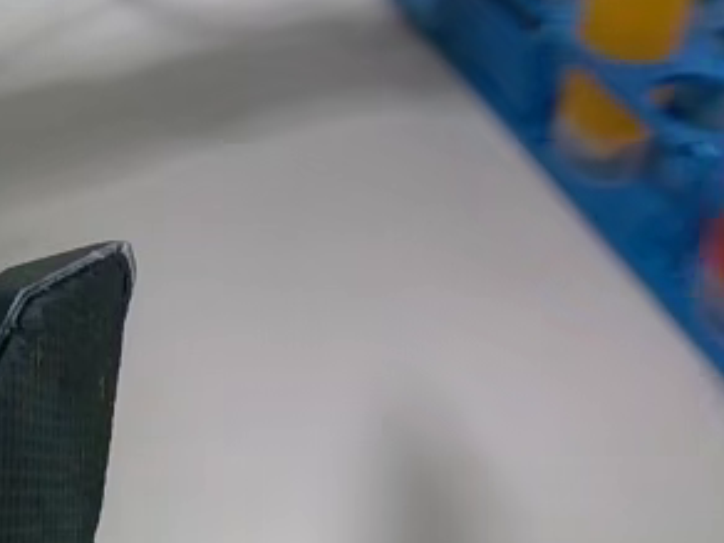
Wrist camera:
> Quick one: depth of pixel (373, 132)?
Around 11.6 in
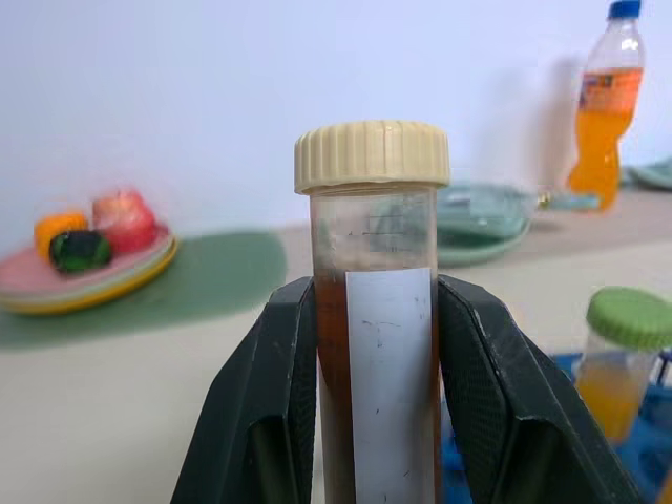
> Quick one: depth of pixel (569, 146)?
Around 23.5 in
